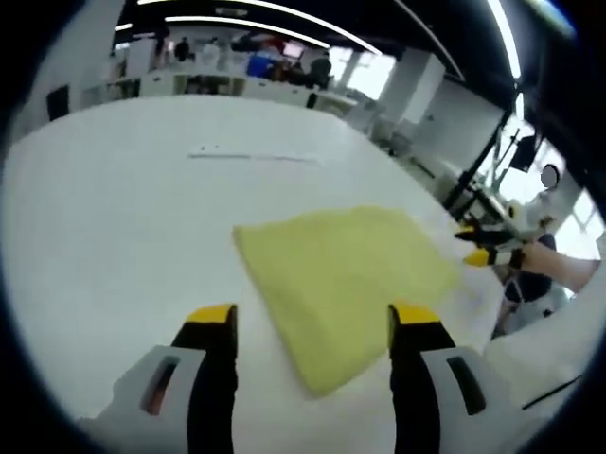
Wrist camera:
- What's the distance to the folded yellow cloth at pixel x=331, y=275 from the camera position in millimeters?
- about 238 millimeters
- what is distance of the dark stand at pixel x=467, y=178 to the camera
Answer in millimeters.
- about 656 millimeters
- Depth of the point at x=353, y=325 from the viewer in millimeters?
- about 200 millimeters
